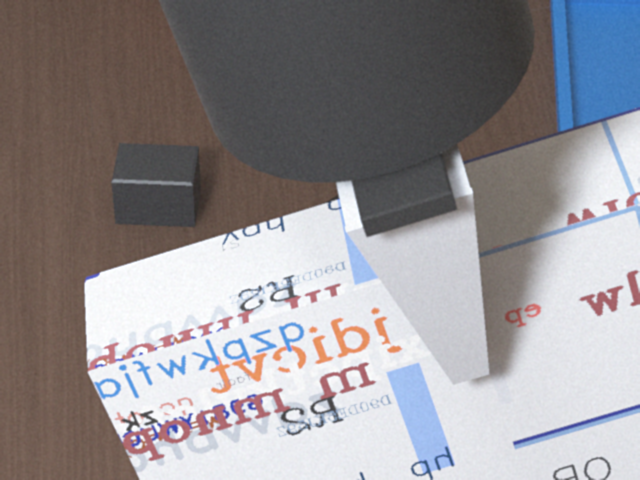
depth of the block at pixel 156,185
In cm, please.
93.6
Where along the depth axis is pixel 226,475, counting from the camera? In cm, please.
55.8
Tell me if pixel 81,0 is nearer to the camera than 200 centimeters.
yes
Pixel 248,306 is how far from the camera? In cm, please.
53.4
delta depth pixel 176,158 vs pixel 479,219? In cm, please.
41.3
is pixel 197,415 closer than 120 centimeters to the camera
yes
What depth would a depth sensor at the camera report for pixel 168,154? In cm, please.
94.9
what is distance between the block at pixel 156,185 and pixel 226,475
In cm, please.
39.1
